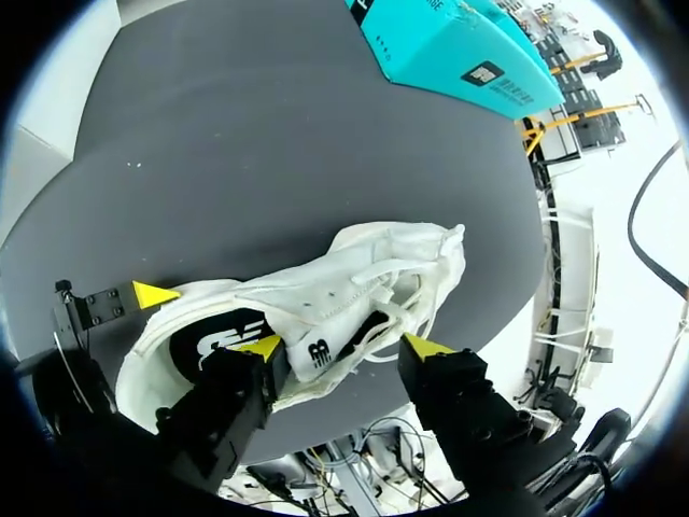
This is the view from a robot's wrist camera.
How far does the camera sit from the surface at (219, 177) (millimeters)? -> around 168 mm
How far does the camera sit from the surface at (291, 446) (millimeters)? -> around 190 mm
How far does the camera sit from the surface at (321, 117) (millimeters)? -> around 200 mm
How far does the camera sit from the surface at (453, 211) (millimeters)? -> around 262 mm
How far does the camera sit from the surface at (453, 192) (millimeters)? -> around 263 mm
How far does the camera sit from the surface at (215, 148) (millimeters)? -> around 165 mm
